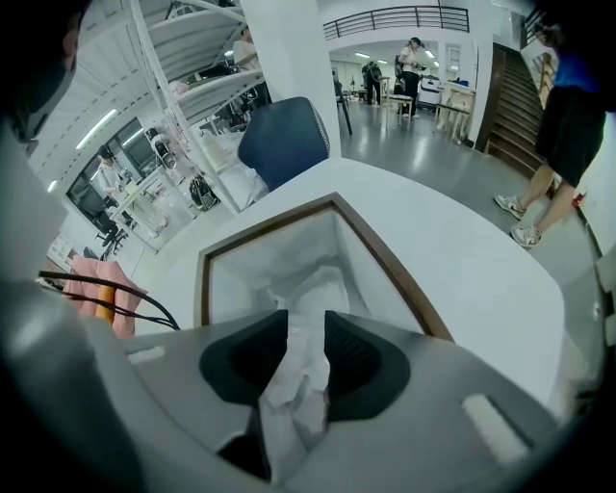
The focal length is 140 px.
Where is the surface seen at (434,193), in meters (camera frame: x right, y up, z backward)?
(0.221, 0.086, -0.201)

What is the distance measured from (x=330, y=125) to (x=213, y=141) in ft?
2.070

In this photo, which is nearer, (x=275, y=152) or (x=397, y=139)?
(x=275, y=152)

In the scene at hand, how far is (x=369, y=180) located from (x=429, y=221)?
131 millimetres

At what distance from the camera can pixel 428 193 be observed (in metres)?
0.204

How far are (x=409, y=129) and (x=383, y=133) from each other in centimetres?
46.5

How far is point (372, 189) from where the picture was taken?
0.235 m

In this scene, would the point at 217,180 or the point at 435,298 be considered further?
the point at 217,180

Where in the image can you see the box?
(269, 226)

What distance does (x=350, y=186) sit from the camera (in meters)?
0.250

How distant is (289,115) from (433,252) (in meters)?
0.634

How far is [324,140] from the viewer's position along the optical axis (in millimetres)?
485

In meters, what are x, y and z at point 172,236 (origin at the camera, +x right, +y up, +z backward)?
(-1.872, 0.074, -1.575)

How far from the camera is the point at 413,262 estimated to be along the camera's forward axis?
0.150 metres

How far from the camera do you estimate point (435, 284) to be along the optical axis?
0.424ft

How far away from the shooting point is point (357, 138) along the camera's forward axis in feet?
4.946

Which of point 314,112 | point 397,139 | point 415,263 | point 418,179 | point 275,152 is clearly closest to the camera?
point 415,263

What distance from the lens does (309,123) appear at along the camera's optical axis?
0.454 m
